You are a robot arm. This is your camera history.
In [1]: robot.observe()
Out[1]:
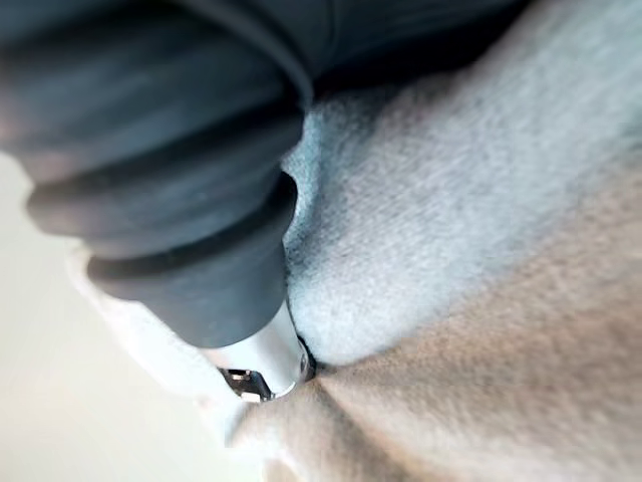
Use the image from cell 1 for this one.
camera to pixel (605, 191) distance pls 7.2 cm
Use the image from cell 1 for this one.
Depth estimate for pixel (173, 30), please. 4.3 cm
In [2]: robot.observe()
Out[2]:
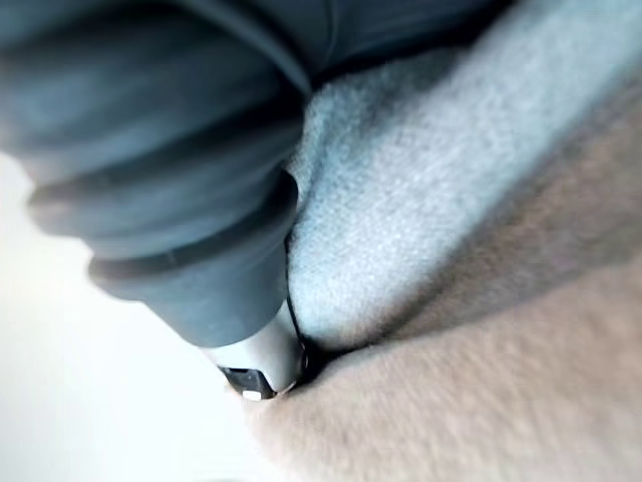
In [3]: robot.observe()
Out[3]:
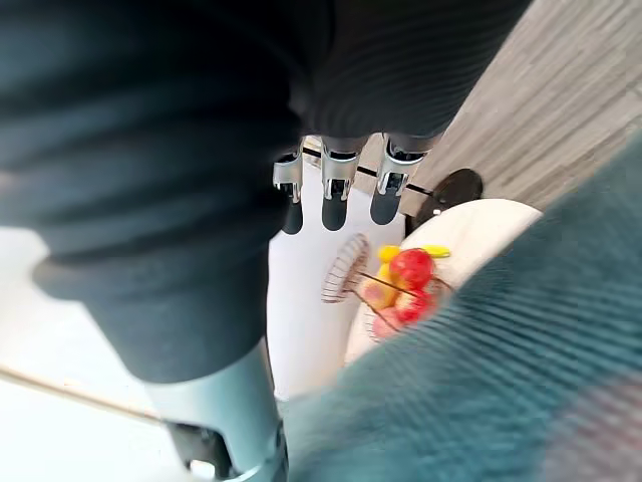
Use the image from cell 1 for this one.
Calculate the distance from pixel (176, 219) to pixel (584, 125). 9.7 cm
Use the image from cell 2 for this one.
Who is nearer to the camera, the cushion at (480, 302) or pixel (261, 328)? The cushion at (480, 302)
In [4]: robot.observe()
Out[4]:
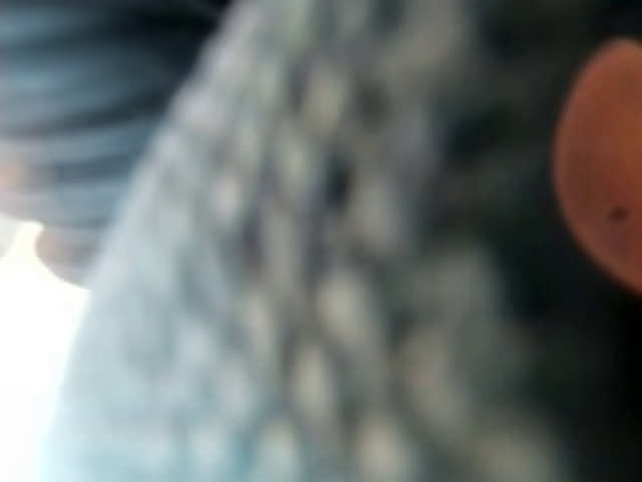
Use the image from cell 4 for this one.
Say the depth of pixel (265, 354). 6.5 cm
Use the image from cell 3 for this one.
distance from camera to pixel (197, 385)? 6.6 cm
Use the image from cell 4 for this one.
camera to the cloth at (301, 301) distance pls 6.2 cm
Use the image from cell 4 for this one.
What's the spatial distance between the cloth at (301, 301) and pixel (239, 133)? 4.7 cm
